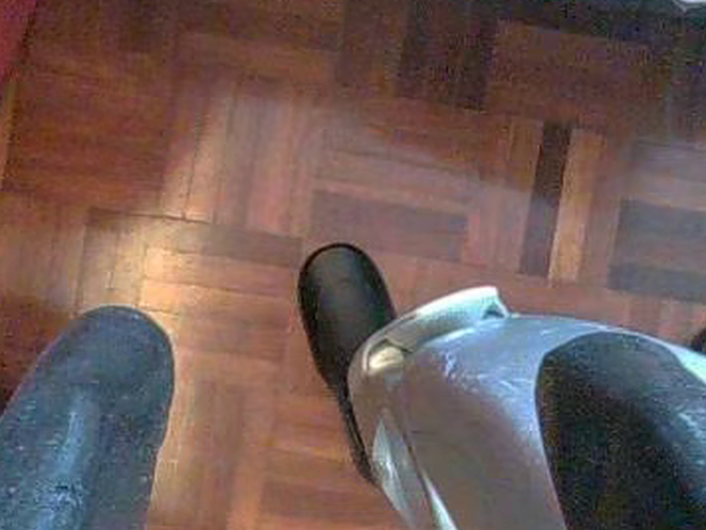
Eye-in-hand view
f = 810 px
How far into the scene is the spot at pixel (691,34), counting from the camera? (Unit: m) 0.69
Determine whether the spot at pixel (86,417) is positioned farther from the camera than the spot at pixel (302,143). No.
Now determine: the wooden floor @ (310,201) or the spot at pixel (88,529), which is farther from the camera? wooden floor @ (310,201)
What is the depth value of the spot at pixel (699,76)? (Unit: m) 0.69
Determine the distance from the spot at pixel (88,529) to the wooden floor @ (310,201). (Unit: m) 0.61
